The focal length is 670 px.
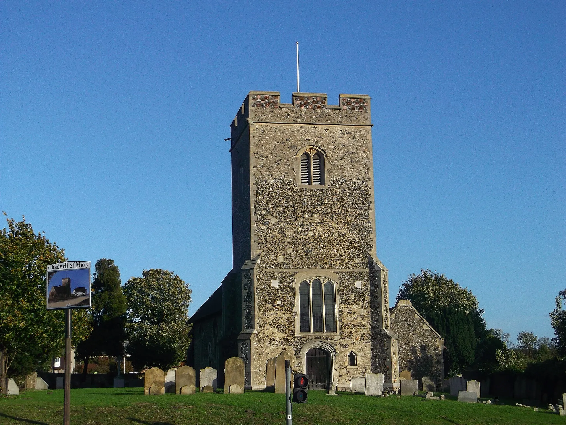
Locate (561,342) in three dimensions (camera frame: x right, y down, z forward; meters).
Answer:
(14.42, 6.71, 34.44)

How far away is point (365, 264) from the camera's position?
3084 cm

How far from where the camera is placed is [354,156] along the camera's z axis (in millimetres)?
32062

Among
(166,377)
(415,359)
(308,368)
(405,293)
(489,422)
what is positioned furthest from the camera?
(405,293)

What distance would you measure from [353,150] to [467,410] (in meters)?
14.2

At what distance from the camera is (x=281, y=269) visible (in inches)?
1193

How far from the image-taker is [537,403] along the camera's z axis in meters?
31.2

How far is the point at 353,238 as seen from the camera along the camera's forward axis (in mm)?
31172

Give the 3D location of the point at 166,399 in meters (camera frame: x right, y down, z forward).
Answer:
(-3.78, 6.04, 21.56)

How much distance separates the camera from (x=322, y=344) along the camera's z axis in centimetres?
2962

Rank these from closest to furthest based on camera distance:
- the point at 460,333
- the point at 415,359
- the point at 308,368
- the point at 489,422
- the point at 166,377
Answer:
the point at 489,422 < the point at 166,377 < the point at 308,368 < the point at 415,359 < the point at 460,333

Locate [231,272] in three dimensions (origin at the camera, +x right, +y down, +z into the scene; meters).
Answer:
(-2.76, 3.18, 35.41)

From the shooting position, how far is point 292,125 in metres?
31.9

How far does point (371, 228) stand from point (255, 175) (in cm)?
601

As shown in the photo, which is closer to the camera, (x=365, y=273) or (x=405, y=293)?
(x=365, y=273)

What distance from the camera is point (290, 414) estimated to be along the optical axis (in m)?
15.5

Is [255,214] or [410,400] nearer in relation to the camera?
[410,400]

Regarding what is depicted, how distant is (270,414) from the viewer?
19562 millimetres

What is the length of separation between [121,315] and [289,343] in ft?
78.8

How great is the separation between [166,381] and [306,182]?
11.8 meters

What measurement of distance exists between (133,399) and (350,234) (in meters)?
13.4

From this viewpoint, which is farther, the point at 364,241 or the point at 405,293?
the point at 405,293

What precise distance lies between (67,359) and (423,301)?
49.5 metres
